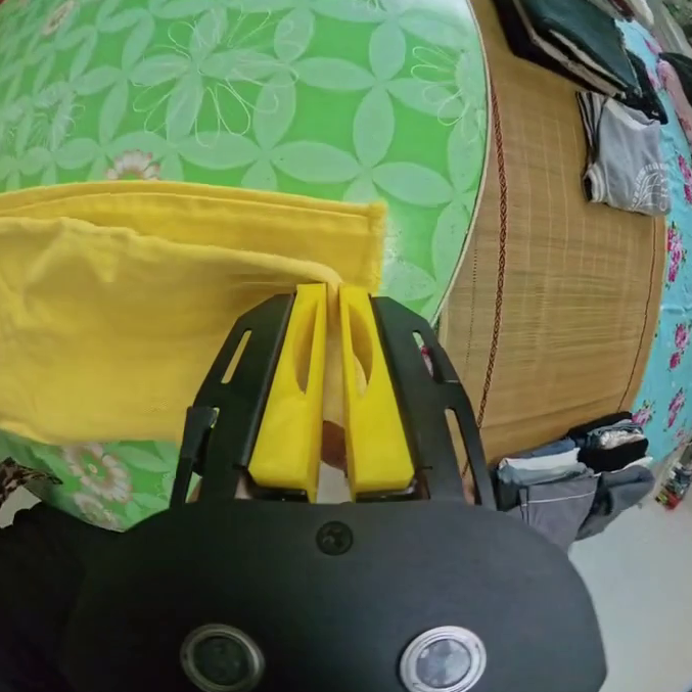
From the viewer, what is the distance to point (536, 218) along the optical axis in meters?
0.598

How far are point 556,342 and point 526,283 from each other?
223 mm

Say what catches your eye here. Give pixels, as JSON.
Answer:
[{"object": "green flowered mat", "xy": [258, 59]}, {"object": "yellow pants", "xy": [125, 305]}]

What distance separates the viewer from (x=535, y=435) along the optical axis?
2.678 ft

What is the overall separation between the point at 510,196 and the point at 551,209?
0.473 ft

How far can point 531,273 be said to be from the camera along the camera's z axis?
0.646m

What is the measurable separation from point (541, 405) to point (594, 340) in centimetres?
28.0

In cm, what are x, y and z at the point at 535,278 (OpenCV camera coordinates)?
(50.6, -17.2, 65.1)

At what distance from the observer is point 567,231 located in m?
0.612

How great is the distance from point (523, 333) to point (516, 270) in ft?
0.580

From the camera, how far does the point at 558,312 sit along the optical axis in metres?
0.685

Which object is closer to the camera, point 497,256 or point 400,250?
point 400,250

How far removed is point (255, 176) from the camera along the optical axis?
0.202 meters

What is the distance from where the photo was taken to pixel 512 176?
560 mm

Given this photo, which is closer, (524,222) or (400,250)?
(400,250)

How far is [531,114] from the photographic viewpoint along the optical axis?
1.650ft

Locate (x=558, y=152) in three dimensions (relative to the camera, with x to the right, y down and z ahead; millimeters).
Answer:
(593, -516, 539)
